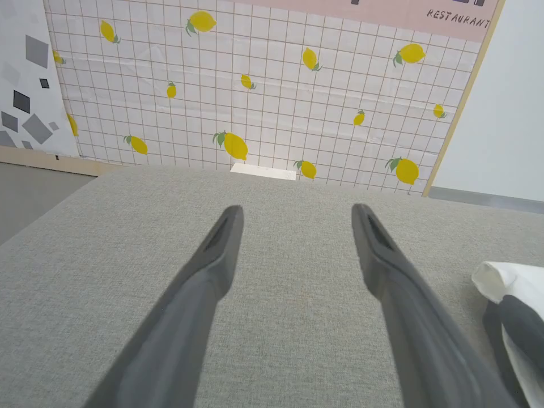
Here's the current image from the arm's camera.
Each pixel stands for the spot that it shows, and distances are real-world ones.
The point at x=213, y=68 lies at a distance from the point at x=259, y=386 of about eighty-five centimetres.
The point at x=377, y=177 appears at a camera distance of ninety-five centimetres.
The depth of the point at x=62, y=114 is ninety-six centimetres.
Measured in 3D, the distance from the point at x=531, y=313 to the point at x=298, y=133 is seventy-nine centimetres.
Between the point at x=531, y=313 and the point at x=213, y=68, the object deeper in the scene is the point at x=213, y=68.
The z-distance from the camera to the point at x=298, y=133 is ninety centimetres.
